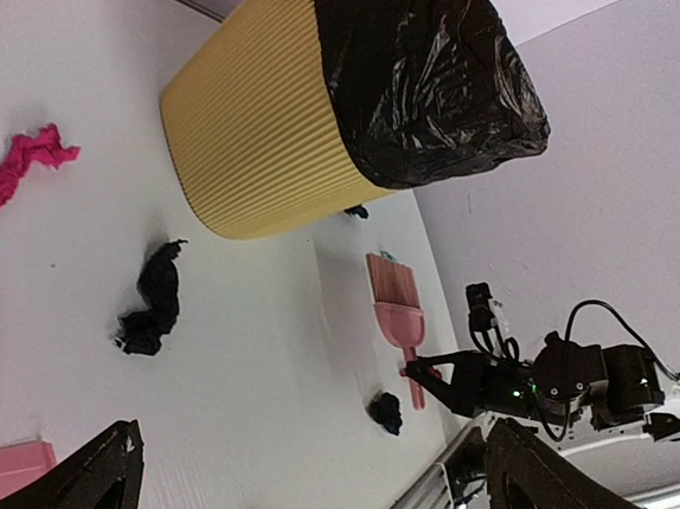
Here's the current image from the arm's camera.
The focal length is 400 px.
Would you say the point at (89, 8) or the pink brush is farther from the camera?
the pink brush

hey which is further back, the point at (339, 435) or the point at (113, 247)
the point at (339, 435)

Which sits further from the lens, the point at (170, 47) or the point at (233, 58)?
the point at (170, 47)

